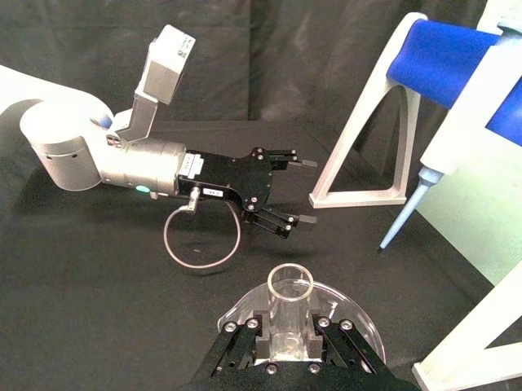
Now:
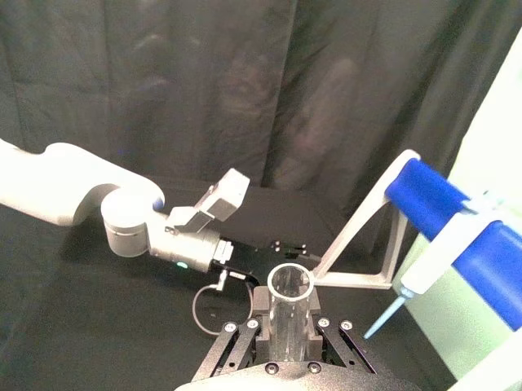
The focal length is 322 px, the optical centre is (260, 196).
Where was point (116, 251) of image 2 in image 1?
[60, 184]
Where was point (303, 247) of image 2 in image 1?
[293, 153]
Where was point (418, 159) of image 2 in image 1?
[425, 19]
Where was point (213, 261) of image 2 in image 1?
[179, 177]
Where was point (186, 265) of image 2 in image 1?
[147, 189]
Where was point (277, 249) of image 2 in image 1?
[260, 157]
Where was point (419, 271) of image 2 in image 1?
[443, 143]
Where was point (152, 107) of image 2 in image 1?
[104, 38]
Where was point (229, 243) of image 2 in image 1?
[198, 155]
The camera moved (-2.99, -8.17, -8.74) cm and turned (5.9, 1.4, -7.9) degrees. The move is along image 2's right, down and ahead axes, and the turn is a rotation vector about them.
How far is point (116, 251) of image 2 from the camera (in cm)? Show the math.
In image 1: (60, 184)
Lens distortion: small
Corrected for the turn = (60, 184) rotated by (-5.9, -1.4, 7.9) degrees = (51, 189)
Disparity in x = 51 − 116 = -65 px
Pixels from centre = 51 − 260 = -209 px
Depth = (focal length × move right − pixels from centre × move ahead) / disparity = (322 × (-2.99) − (-209) × (-8.74)) / (-65) = (-962.78 − 1826.66) / (-65) = -2789.44 / (-65) = 42.9 cm
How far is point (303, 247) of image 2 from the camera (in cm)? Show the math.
In image 1: (293, 153)
Lens distortion: small
Corrected for the turn = (293, 153) rotated by (-5.9, -1.4, 7.9) degrees = (288, 191)
Disparity in y = 191 − 247 = -56 px
Pixels from centre = 191 − 196 = -5 px
Depth = (focal length × move down − pixels from centre × move ahead) / disparity = (322 × (-8.17) − (-5) × (-8.74)) / (-56) = (-2630.74 − 43.7) / (-56) = -2674.44 / (-56) = 47.8 cm
